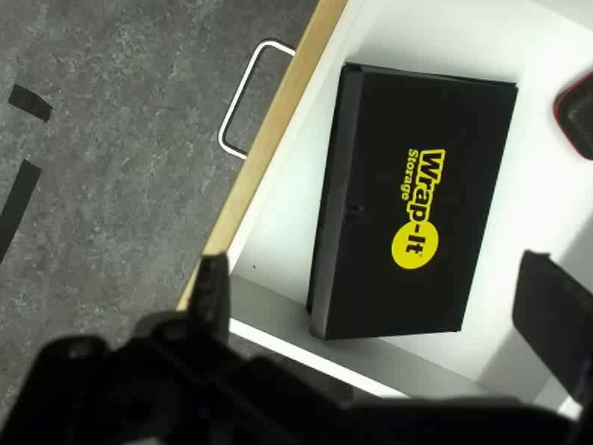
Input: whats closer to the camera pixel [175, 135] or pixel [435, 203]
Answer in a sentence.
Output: Between pixel [175, 135] and pixel [435, 203], the one closer to the camera is pixel [435, 203].
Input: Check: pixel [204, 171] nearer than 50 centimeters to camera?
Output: No
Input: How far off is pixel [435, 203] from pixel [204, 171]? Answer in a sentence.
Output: Measured point to point, pixel [204, 171] and pixel [435, 203] are 83.0 centimeters apart.
